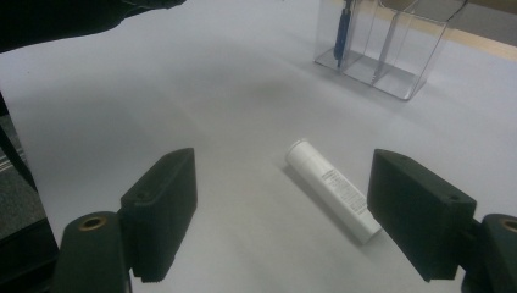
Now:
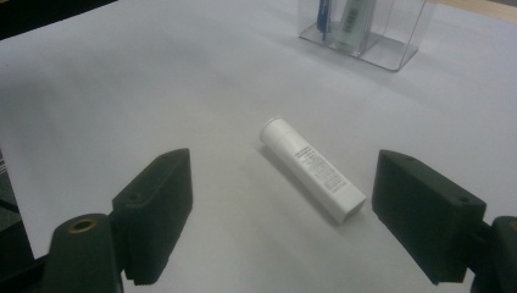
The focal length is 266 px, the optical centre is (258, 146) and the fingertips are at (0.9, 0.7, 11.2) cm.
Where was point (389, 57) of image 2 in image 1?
[400, 87]
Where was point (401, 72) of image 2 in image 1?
[412, 102]
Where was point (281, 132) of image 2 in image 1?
[306, 154]
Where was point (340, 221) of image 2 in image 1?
[364, 241]
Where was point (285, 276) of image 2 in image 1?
out of view
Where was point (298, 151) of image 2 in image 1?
[324, 173]
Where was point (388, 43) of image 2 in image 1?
[398, 73]
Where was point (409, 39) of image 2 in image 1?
[421, 71]
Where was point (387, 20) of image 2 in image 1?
[398, 52]
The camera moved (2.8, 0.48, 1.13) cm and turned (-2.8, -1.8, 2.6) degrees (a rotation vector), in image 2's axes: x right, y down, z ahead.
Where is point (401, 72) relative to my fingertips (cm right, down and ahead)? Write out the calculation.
Same point in image 1: (412, 102)
Lens distortion: small
Corrected for the turn = (412, 102) rotated by (2.8, 1.8, -2.6) degrees = (422, 80)
Parallax in x = 422 - 401 = 21 px
Pixels from centre = 422 - 258 = 164 px
Depth = (focal length * move right - pixels from centre * move ahead) / parallax = (266 * 2.8 - 164 * 1.13) / 21 = (744.8 - 185.32) / 21 = 559.48 / 21 = 26.6 cm
Right of the camera ≈ 14.5 cm
Down from the camera ≈ -7.5 cm
Offset = (right, down, depth) - fingertips = (14.5, -7.5, 26.6) - (0.9, 0.7, 11.2) = (13.6, -8.2, 15.4) cm
Between the fingers? no
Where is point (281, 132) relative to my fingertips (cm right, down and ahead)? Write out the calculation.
Same point in image 1: (306, 154)
Lens distortion: small
Corrected for the turn = (306, 154) rotated by (2.8, 1.8, -2.6) degrees = (315, 139)
Parallax in x = 315 - 281 = 34 px
Pixels from centre = 315 - 258 = 57 px
Depth = (focal length * move right - pixels from centre * move ahead) / parallax = (266 * 2.8 - 57 * 1.13) / 34 = (744.8 - 64.41) / 34 = 680.39 / 34 = 20.0 cm
Right of the camera = (x - centre x) * depth / focal length = (281 - 258) * 20.0 / 266 = 1.7 cm
Down from the camera = (y - centre y) * depth / focal length = (132 - 146) * 20.0 / 266 = -1.1 cm
Offset = (right, down, depth) - fingertips = (1.7, -1.1, 20.0) - (0.9, 0.7, 11.2) = (0.8, -1.8, 8.8) cm
Between the fingers? no
